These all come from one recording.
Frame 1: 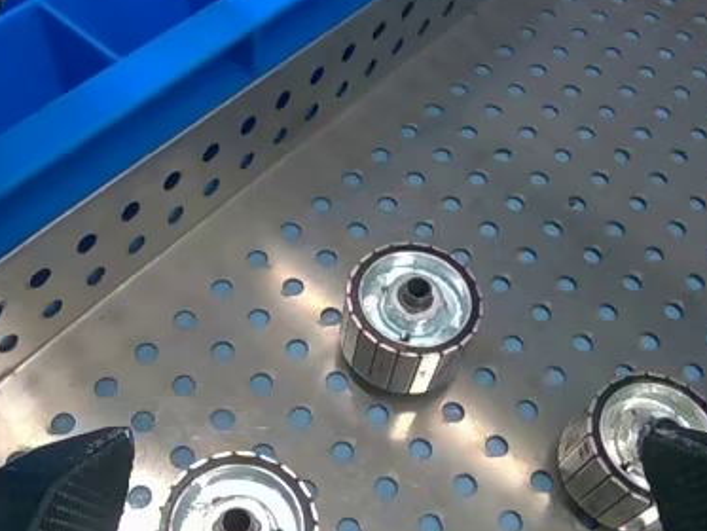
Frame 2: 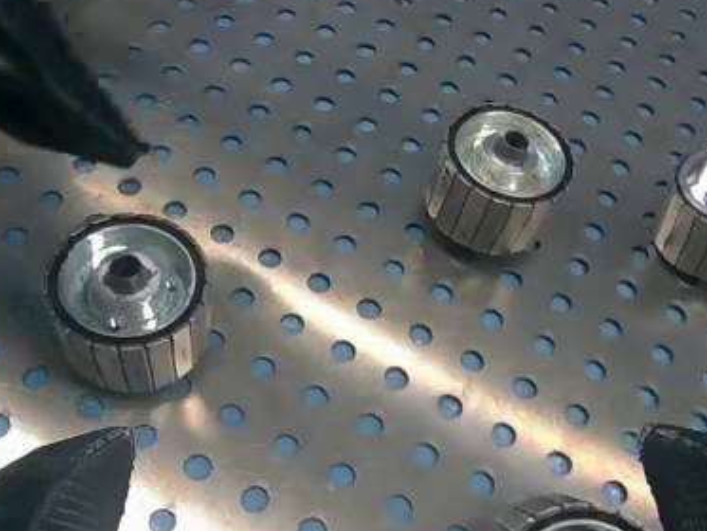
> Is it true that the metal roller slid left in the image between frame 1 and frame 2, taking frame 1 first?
Yes.
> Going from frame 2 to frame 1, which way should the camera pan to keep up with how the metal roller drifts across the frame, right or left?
Right.
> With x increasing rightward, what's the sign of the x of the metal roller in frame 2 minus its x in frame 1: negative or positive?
Negative.
